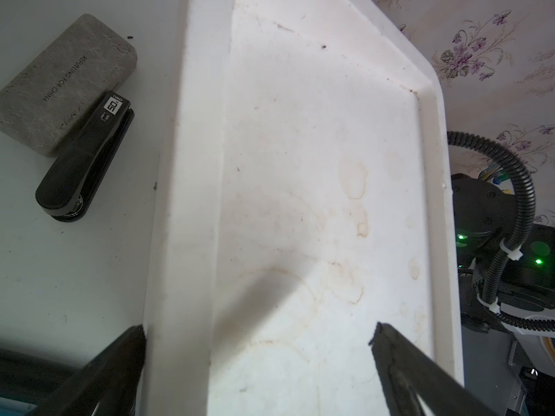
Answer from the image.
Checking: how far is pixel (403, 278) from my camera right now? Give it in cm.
Approx. 16.8 centimetres.

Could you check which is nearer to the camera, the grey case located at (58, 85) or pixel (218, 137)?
Pixel (218, 137).

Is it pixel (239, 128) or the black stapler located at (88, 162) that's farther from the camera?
The black stapler located at (88, 162).

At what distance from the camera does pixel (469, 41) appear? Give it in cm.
Approx. 53.0 centimetres.

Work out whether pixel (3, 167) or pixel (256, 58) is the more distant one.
Pixel (3, 167).

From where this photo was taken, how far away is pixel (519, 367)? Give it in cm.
Approx. 75.5 centimetres.

